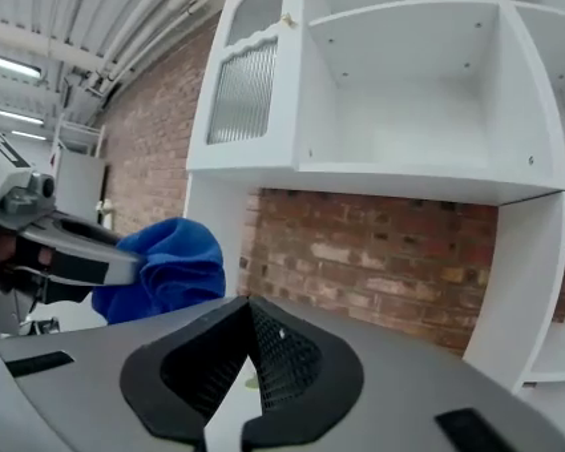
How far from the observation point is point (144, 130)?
4.088 feet

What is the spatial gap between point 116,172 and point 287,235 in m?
1.93

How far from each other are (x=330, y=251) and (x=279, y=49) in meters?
0.54

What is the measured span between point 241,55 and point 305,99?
231 mm

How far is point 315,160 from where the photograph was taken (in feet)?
1.26

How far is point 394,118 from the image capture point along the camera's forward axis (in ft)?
1.46

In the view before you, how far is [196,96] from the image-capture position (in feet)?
3.05

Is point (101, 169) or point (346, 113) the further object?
point (101, 169)

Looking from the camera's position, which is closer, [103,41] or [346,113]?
[346,113]

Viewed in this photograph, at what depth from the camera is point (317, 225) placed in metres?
0.63

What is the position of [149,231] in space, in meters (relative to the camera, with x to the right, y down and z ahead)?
(-0.116, 0.008, 0.153)

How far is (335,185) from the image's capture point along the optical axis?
0.42m

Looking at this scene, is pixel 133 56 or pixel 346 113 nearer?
pixel 346 113

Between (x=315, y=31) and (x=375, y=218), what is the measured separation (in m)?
0.48

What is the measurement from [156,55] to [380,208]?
87.13 inches

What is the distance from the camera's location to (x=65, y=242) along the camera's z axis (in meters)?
0.09

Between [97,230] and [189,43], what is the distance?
1.68m

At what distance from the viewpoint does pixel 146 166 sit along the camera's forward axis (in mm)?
1180

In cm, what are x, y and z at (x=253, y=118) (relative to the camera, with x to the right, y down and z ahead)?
(-5.2, -20.8, 35.4)

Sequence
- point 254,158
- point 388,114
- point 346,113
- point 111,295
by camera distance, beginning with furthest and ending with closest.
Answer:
point 346,113 → point 388,114 → point 254,158 → point 111,295

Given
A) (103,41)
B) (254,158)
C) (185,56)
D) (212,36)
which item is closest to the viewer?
(254,158)

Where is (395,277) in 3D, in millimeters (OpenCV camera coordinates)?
(307, 142, 524)

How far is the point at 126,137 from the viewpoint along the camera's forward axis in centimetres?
143.3
